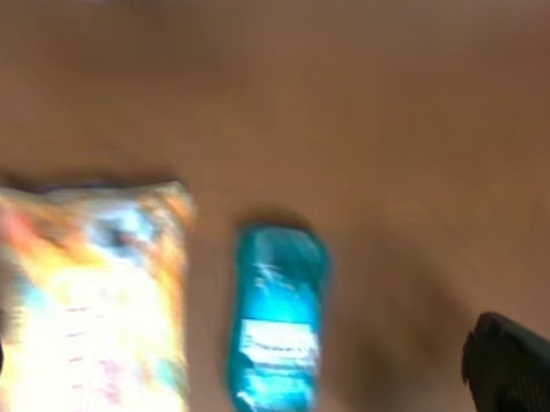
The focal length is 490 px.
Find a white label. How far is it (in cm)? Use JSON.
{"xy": [280, 345], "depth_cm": 36.7}
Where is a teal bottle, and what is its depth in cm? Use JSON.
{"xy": [280, 252], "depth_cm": 38.4}
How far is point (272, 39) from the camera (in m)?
0.453
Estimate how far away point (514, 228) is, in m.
0.545
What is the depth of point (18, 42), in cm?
36.0
